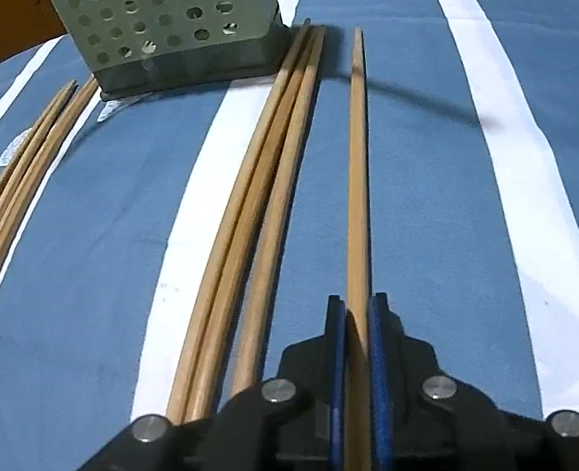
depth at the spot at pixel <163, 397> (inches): 5.2
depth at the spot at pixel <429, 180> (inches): 6.2
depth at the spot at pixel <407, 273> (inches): 5.4
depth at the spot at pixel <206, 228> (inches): 6.7
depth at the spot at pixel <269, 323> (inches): 5.5
